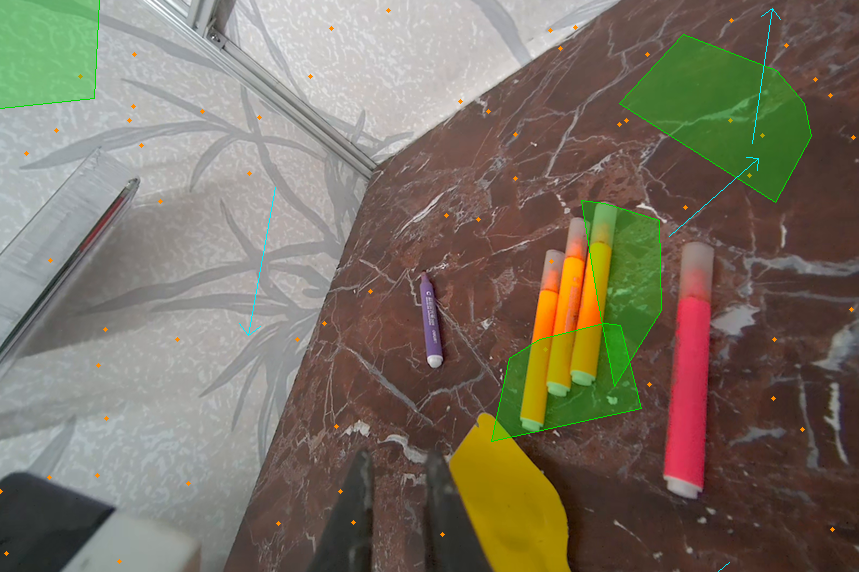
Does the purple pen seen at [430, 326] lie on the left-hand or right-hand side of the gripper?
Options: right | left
right

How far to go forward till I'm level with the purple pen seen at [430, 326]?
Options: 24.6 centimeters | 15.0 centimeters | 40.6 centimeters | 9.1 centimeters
24.6 centimeters

